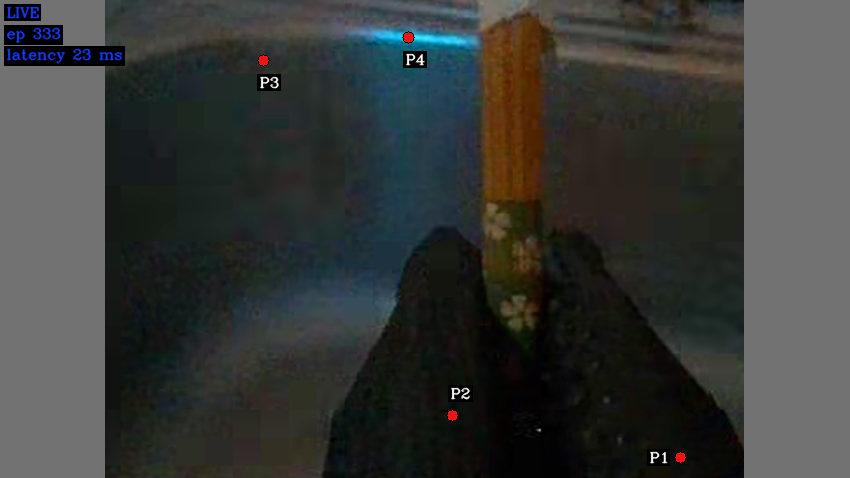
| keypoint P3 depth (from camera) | 317 millimeters |
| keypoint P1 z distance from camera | 59 millimeters |
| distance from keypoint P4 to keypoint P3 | 67 millimeters |
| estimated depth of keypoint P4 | 325 millimeters |
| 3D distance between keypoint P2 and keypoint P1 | 20 millimeters |
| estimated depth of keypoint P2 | 63 millimeters |
